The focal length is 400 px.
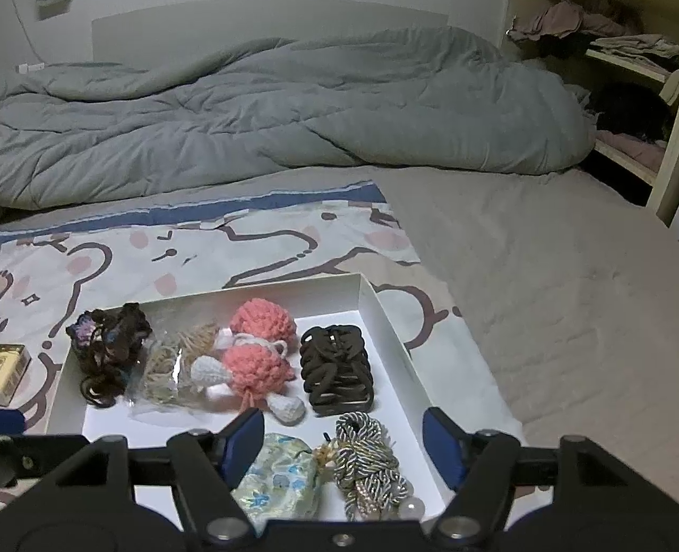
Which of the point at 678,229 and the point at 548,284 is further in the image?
the point at 678,229

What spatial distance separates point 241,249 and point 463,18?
1223 millimetres

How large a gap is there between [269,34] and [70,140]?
695 mm

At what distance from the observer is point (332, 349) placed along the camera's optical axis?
1.114 feet

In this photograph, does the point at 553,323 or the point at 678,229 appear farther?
the point at 678,229

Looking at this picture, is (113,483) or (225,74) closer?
(113,483)

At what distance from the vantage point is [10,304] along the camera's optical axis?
427 millimetres

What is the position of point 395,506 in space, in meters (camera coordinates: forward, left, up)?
(0.238, -0.039, -0.157)

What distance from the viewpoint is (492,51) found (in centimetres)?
105.1

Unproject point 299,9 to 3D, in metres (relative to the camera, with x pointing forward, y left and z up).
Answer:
(1.044, 0.129, 0.849)

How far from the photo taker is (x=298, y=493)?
23.6 centimetres

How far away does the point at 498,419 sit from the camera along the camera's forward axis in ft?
1.009

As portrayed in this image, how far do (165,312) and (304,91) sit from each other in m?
0.658

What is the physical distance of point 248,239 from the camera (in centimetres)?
56.1

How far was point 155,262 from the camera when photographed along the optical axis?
20.43 inches

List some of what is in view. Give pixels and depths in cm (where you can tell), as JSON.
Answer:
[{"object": "floral fabric pouch", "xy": [279, 479], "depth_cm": 24.4}, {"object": "shallow white box", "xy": [394, 327]}, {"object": "grey duvet", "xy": [253, 108], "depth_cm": 78.4}, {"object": "gold-white braided cord", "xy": [370, 464]}, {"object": "small yellow box", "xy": [0, 373]}]

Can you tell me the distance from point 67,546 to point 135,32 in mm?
1374

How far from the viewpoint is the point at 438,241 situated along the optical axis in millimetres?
601
